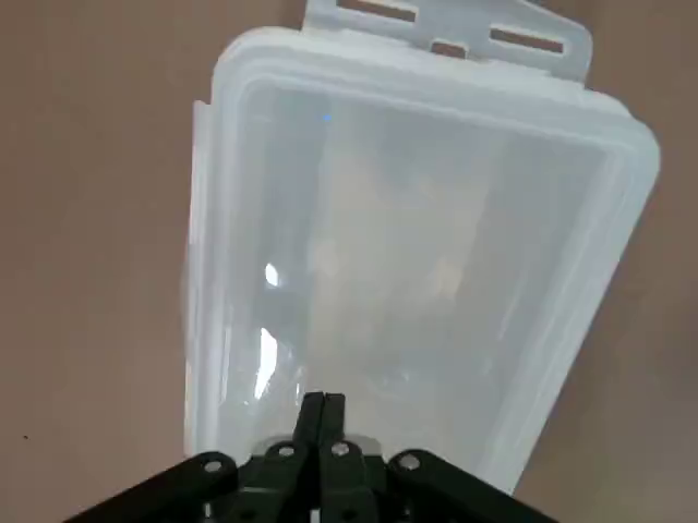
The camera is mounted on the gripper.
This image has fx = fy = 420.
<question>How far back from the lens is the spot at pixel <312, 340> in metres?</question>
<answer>0.290</answer>
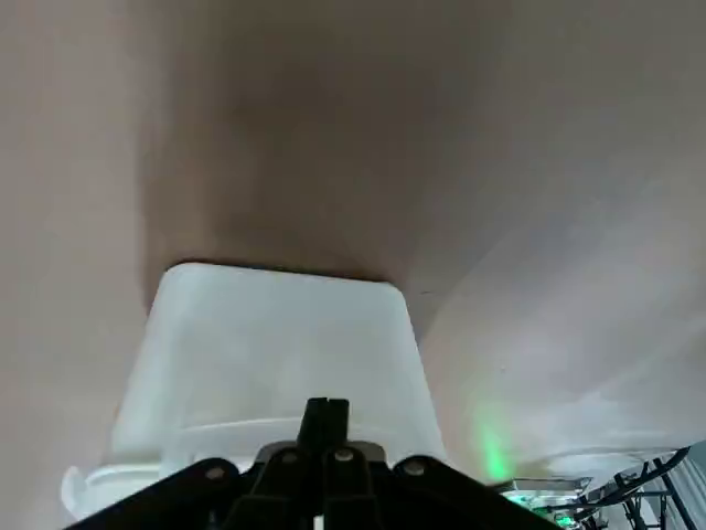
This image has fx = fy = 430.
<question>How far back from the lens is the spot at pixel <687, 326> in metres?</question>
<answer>0.311</answer>
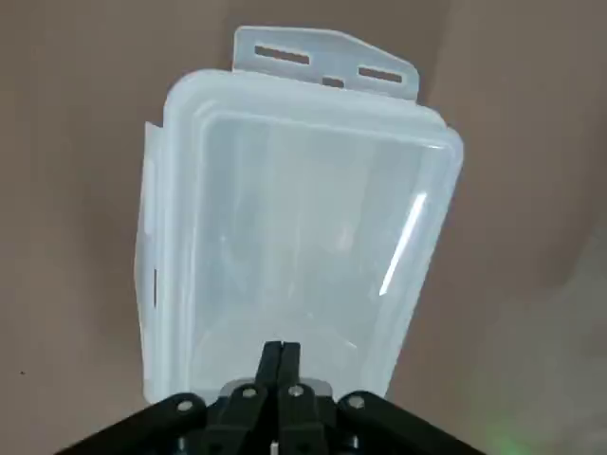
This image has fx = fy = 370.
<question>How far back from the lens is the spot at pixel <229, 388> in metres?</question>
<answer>0.249</answer>
